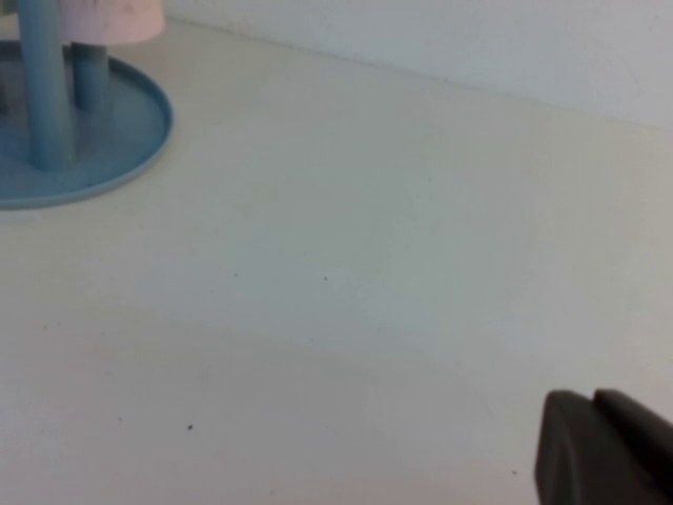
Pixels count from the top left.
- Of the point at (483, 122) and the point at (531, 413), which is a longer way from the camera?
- The point at (483, 122).
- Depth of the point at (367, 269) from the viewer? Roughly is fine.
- 374 millimeters.
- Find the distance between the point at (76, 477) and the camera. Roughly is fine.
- 249 millimeters.
